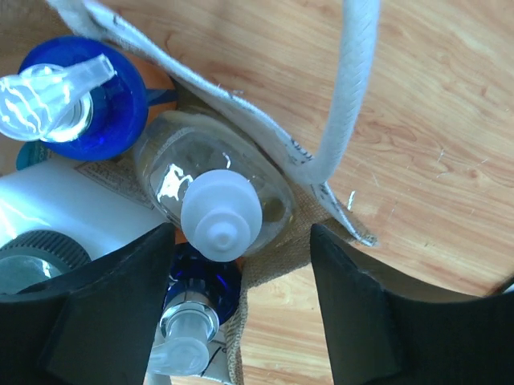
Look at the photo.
Would the bag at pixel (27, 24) remain out ahead of the end effector after it moves 40 cm forward? (yes/no) No
Right or left: which way to slide the gripper toward the bag? Reply in plain English. To grasp the bag, the jaws have to slide left.
